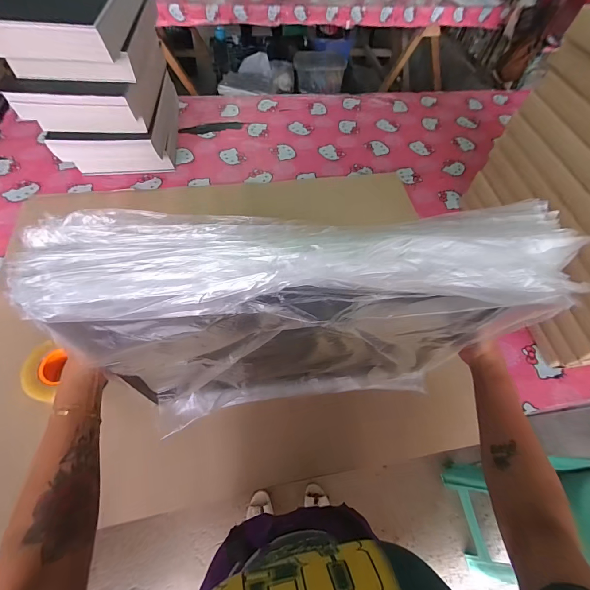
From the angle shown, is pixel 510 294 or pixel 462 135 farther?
pixel 462 135

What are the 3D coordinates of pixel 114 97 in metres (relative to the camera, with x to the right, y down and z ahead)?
(-0.410, -0.449, 0.734)

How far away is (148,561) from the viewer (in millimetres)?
1168

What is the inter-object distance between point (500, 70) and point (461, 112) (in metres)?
1.236

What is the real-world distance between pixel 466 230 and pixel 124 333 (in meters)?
0.361

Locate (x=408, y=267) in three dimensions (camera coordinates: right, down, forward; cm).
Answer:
(10.5, -2.5, 28.7)

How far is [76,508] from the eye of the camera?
1.131 ft

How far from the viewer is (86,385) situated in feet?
1.315

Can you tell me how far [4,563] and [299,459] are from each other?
1.391 feet

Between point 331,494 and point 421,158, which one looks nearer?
point 421,158

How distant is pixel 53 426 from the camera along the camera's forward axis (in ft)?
1.230

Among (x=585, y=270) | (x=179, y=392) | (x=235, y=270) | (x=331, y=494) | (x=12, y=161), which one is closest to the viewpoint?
(x=235, y=270)

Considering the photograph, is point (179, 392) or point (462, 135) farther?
point (462, 135)

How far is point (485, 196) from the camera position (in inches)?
32.29

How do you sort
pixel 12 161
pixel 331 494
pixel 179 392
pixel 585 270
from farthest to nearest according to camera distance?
pixel 331 494, pixel 12 161, pixel 585 270, pixel 179 392

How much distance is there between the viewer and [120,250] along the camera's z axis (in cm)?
28.7

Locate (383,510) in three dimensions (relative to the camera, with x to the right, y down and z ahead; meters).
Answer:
(0.380, 0.921, 1.315)

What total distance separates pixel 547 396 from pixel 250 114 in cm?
122.8

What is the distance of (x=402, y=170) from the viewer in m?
1.025

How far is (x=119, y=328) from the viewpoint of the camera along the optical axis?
12.61 inches

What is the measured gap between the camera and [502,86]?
2.058m

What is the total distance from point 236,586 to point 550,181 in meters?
0.843

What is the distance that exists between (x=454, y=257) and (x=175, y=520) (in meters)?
1.453
